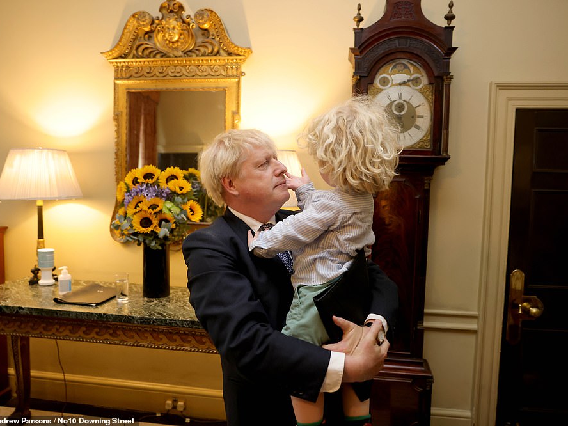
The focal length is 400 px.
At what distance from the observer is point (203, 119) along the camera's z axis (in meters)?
2.49

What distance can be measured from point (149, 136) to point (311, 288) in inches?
72.0

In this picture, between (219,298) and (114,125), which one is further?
(114,125)

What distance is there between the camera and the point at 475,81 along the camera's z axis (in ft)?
7.34

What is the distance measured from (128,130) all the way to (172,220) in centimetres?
85

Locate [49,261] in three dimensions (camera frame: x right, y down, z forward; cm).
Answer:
(-140, 29, 241)

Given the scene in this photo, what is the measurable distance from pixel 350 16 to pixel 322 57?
0.27 m

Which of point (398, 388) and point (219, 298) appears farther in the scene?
point (398, 388)

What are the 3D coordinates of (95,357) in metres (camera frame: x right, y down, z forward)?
(-1.29, 0.99, 2.77)

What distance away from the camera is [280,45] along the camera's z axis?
2.41m

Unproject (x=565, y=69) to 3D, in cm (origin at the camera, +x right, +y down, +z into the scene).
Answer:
(153, -78, 218)

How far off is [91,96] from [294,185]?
6.34 feet

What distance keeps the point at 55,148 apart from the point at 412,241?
232cm

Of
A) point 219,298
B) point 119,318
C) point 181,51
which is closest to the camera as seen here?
point 219,298

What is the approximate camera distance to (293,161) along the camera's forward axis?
2.16 metres

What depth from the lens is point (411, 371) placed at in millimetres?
2070

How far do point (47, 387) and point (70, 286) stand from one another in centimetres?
107

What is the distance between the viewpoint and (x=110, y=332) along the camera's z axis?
208 cm

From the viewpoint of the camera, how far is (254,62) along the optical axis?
2.45m

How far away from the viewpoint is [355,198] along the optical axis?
1.18 metres

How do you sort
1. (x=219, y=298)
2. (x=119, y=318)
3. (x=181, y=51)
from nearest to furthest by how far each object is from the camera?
(x=219, y=298), (x=119, y=318), (x=181, y=51)

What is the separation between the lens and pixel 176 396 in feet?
8.73
